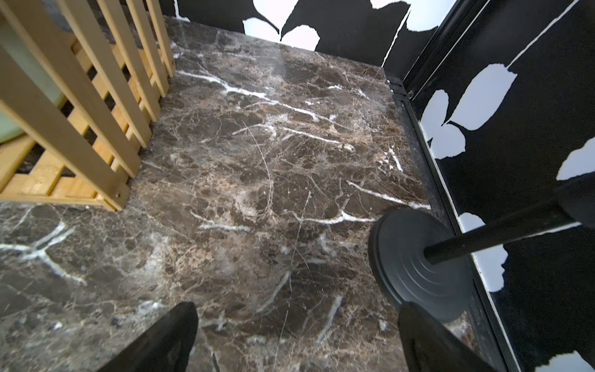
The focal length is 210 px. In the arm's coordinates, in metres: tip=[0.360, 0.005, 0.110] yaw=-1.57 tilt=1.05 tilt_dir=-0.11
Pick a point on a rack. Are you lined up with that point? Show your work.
Rack: pixel (80, 106)
Going straight down, the gripper lands at: (273, 322)
Gap right in the image ≈ -0.148 m
Gap up in the image ≈ 0.112 m
Image right, in the arm's axes = (cos(yaw), sin(yaw)) = (cos(-1.57), sin(-1.57)) = (0.001, -1.000)
Image up, in the arm's axes = (-sin(yaw), cos(yaw)) = (1.000, 0.001)
Move = gap right · image right + gap up · image up = -0.148 · (0.001, -1.000) + 0.112 · (1.000, 0.001) = (0.112, 0.148) m
New position = tip + move = (0.360, 0.005) + (0.112, 0.148) = (0.472, 0.153) m
Length of the move = √(0.112² + 0.148²) = 0.186 m
Lined up (within 0.02 m)? 0.186 ≥ 0.02, so no
